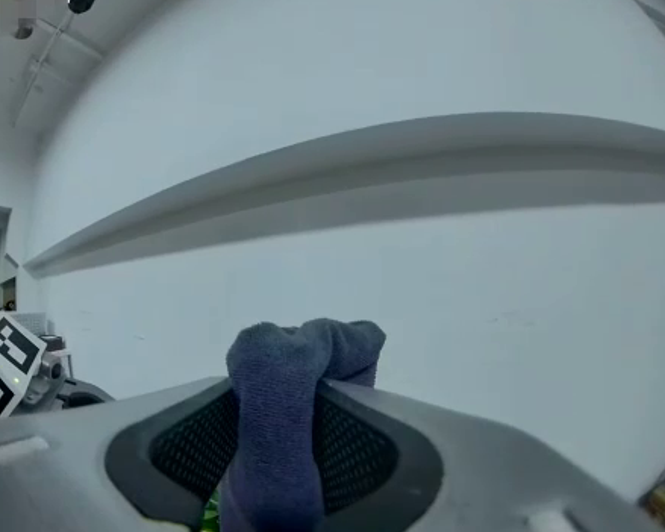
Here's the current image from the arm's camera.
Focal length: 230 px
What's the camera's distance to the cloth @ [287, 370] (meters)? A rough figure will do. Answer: About 0.08 m.
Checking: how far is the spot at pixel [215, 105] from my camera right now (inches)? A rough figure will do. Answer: 20 in.
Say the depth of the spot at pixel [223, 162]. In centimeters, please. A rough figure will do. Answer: Maybe 48 cm.
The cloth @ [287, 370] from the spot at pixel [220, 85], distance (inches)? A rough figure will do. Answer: 30 in
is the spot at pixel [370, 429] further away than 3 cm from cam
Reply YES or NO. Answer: YES.
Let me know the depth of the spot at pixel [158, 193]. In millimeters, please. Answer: 527 mm, roughly.
